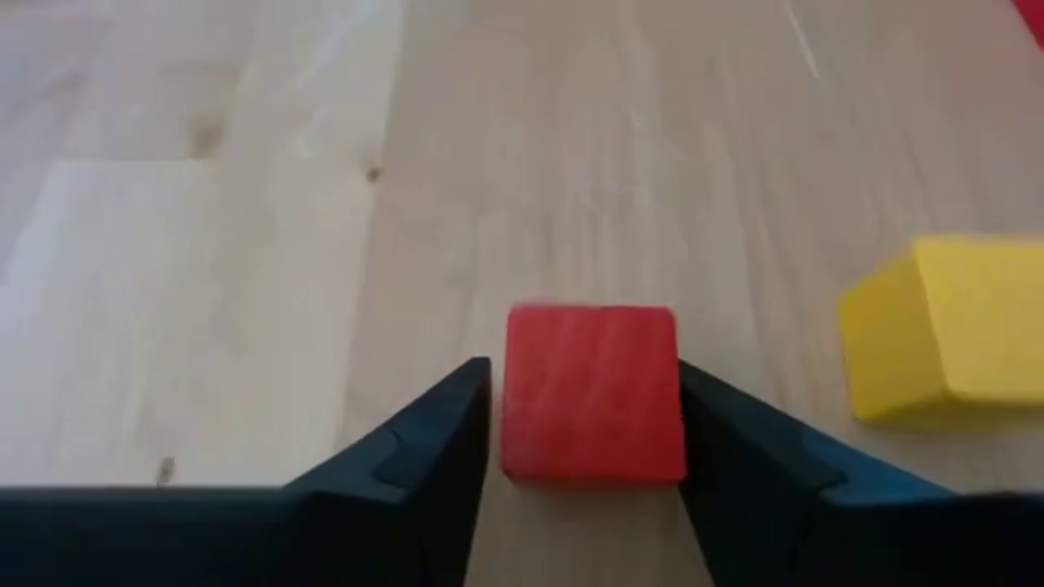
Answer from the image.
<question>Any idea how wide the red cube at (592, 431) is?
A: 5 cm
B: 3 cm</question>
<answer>B: 3 cm</answer>
